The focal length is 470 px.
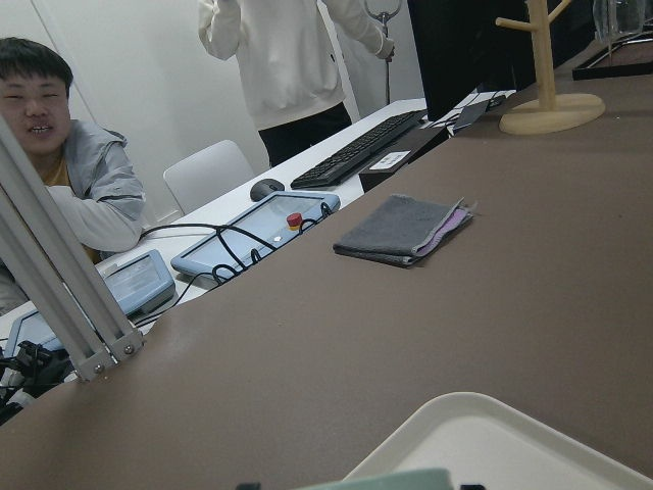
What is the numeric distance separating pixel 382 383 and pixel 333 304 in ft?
0.418

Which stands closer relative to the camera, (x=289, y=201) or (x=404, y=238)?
(x=404, y=238)

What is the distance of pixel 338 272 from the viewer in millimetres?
524

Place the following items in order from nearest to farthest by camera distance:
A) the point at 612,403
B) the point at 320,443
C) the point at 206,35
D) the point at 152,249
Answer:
the point at 612,403, the point at 320,443, the point at 152,249, the point at 206,35

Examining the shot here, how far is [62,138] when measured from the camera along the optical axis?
1205 millimetres

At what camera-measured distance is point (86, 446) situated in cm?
39.8

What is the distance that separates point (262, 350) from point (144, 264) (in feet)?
1.955

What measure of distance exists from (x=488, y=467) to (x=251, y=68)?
1481 millimetres

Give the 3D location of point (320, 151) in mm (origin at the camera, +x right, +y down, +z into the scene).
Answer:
(-18, -279, 1378)

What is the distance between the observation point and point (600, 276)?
0.384m

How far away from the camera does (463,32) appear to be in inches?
33.51

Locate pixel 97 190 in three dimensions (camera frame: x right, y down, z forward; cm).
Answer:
(-56.1, -14.0, 115.9)

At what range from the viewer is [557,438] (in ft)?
0.858

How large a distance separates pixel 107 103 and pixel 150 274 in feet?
5.335

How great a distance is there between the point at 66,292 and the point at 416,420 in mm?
348

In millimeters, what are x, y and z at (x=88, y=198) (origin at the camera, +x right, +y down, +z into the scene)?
(-603, -124, 1197)

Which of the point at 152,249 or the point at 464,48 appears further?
the point at 152,249

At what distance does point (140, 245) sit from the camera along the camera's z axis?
44.60 inches

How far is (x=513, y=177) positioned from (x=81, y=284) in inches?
19.97

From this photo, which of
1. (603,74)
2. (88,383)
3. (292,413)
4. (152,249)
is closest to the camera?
(292,413)

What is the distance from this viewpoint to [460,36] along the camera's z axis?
845mm

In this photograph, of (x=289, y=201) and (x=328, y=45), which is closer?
(x=289, y=201)

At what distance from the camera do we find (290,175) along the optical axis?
1260mm
